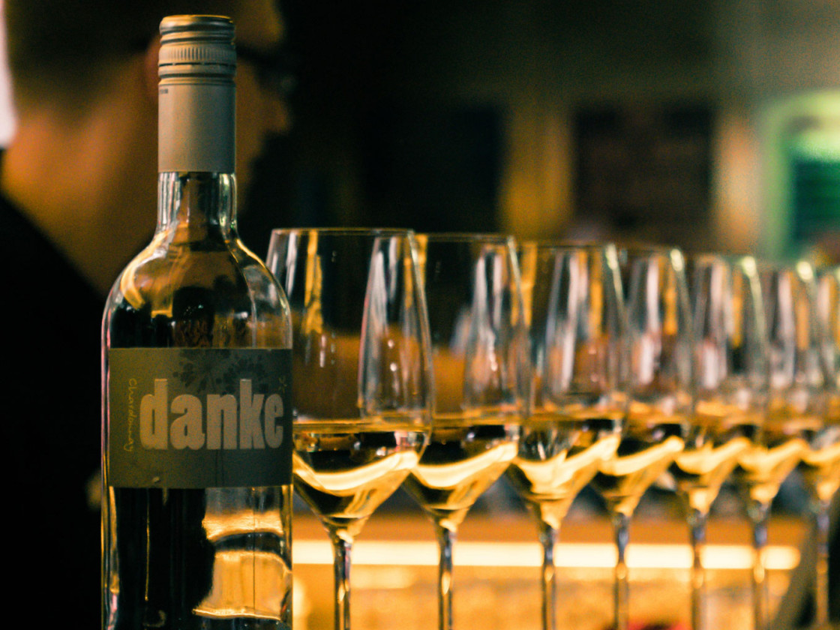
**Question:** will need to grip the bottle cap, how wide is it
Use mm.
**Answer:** Around 30 mm

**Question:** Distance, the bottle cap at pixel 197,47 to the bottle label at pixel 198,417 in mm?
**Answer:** Around 146 mm

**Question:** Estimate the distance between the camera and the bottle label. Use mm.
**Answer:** Around 824 mm

